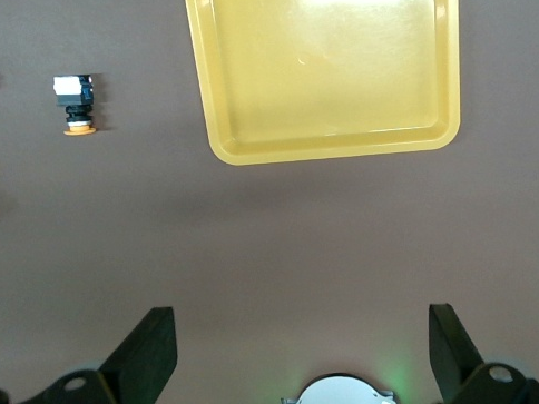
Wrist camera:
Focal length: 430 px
Input: Based on the wrist camera, what up or down move of the end effector aligns it with the yellow tray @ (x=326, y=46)?
Output: 15.6cm up.
Input: State the lateral offset of the yellow tray with respect to the gripper tips.
Output: For the yellow tray: 0.9cm to the right.
Input: how far do I still have to push forward to be even with the yellow tray
Output: Close to 41.7cm.
